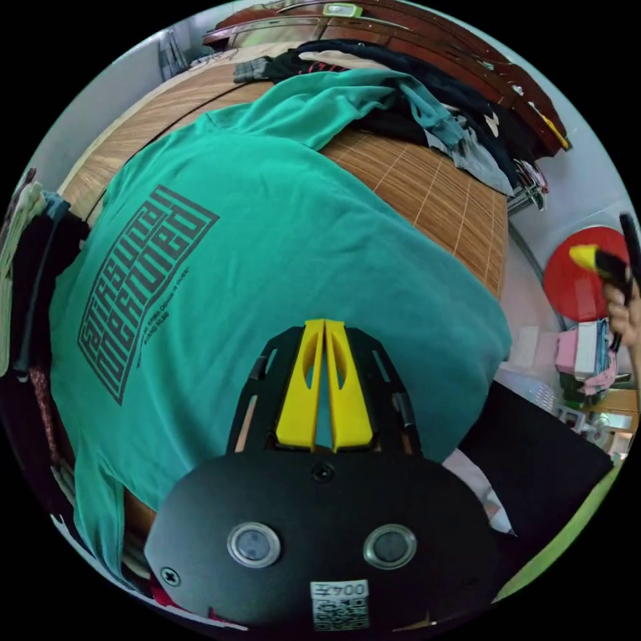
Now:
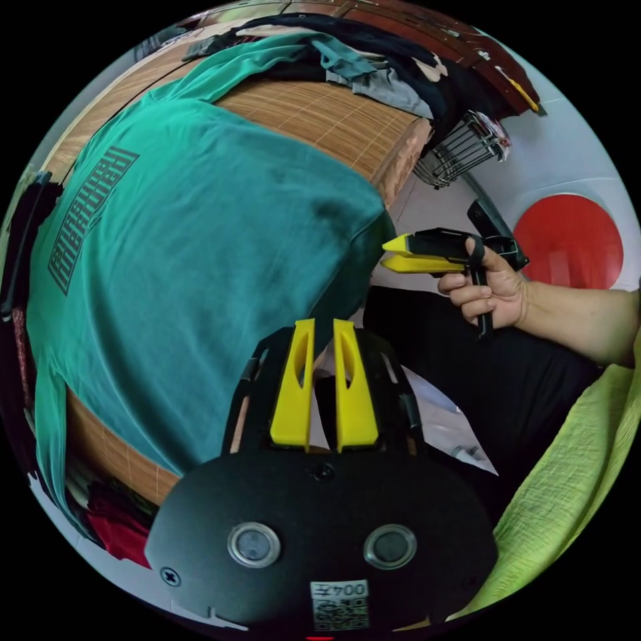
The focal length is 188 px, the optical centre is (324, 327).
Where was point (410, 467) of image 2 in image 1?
on the gripper
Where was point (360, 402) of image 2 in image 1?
moved
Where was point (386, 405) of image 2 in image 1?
on the gripper
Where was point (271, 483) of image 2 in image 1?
on the gripper
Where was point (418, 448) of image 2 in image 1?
on the gripper
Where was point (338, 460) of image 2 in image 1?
on the gripper
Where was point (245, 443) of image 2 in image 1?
on the gripper
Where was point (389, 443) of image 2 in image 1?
on the gripper
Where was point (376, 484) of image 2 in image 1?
on the gripper
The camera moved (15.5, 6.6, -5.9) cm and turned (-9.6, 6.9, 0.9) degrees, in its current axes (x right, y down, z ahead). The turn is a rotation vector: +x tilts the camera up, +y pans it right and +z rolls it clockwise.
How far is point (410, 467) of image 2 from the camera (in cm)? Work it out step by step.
Match in image 1: it moves with the camera, so can't triangulate
Depth by eye ≈ 4.6 cm
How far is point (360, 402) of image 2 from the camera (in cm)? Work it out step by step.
Match in image 1: it moved, so can't triangulate
Depth by eye ≈ 7.3 cm
